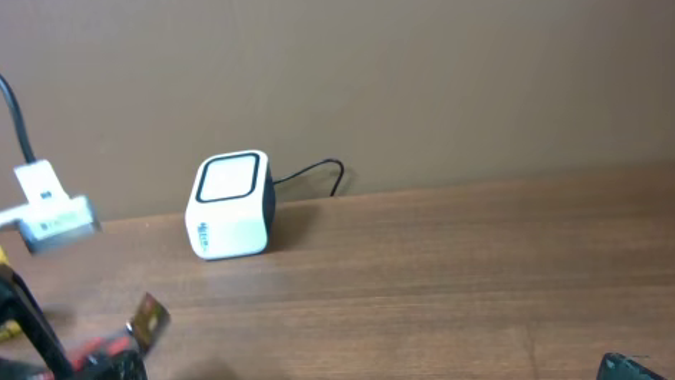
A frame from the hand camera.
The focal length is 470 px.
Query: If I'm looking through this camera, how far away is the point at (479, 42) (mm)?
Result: 556
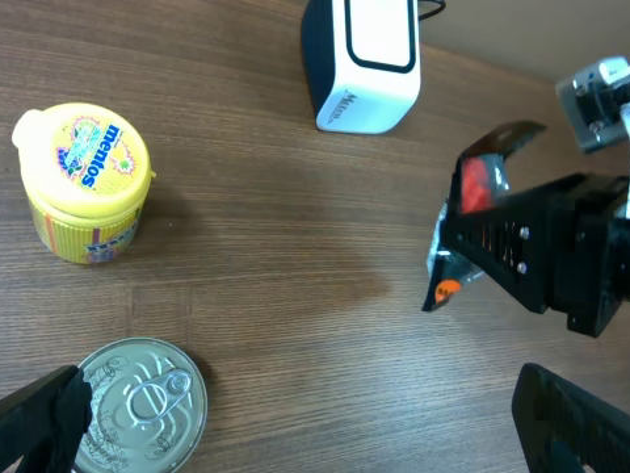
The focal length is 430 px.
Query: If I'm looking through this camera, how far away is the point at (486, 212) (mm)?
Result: 255
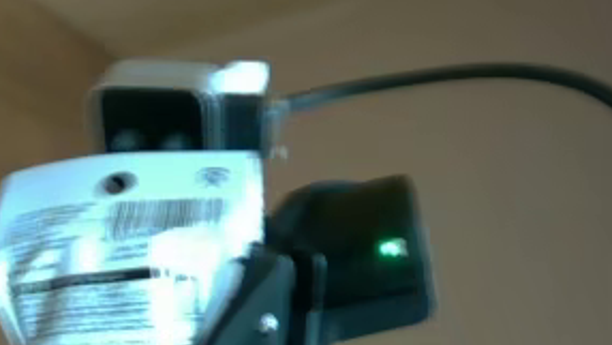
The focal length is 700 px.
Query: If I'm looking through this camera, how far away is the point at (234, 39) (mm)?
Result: 976
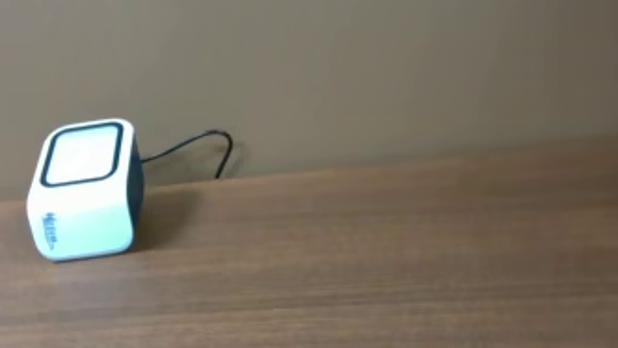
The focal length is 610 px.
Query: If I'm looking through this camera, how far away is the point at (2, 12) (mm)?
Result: 592
